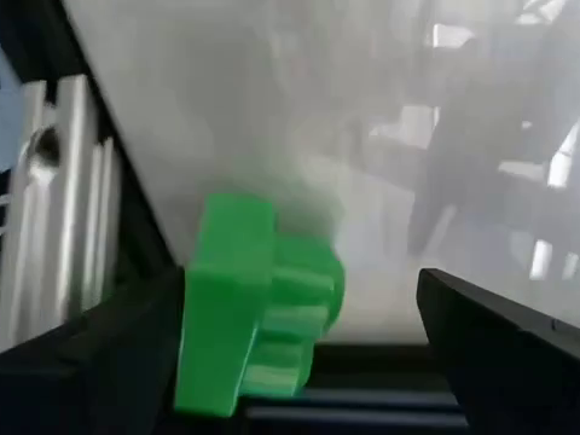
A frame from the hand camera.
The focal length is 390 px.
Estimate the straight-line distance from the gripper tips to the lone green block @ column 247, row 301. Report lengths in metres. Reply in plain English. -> The gap from the gripper tips to the lone green block @ column 247, row 301 is around 0.03 metres.
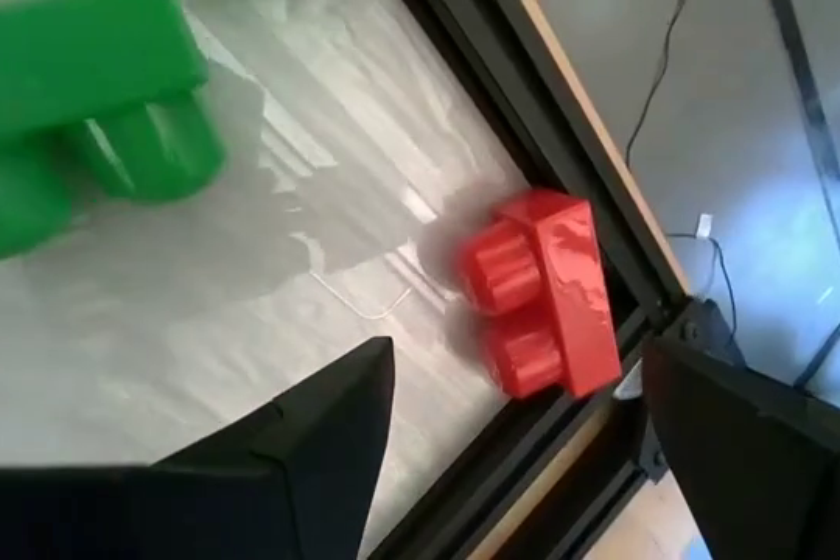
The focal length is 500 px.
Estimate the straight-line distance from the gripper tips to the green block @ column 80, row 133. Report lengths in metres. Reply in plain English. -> The gap from the gripper tips to the green block @ column 80, row 133 is around 0.10 metres.
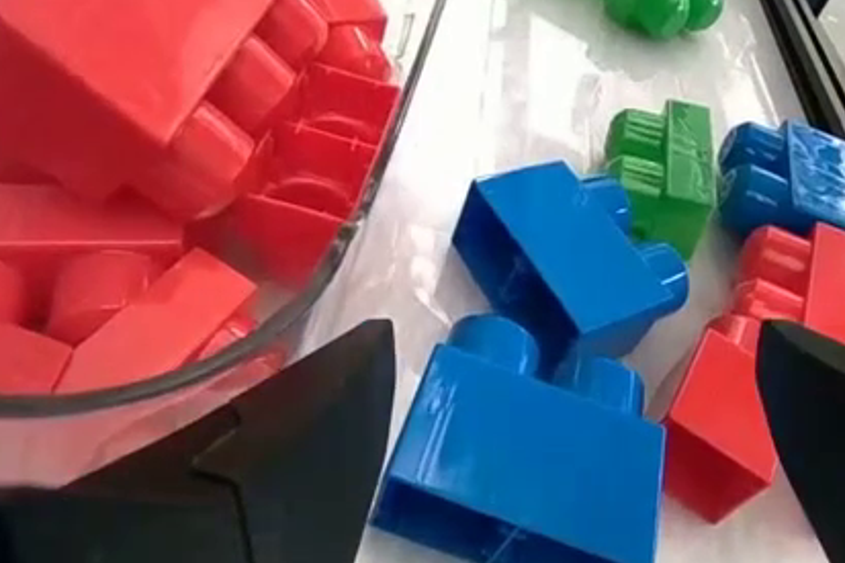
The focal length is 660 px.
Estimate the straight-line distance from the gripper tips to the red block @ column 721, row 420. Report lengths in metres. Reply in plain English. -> The gap from the gripper tips to the red block @ column 721, row 420 is around 0.10 metres.
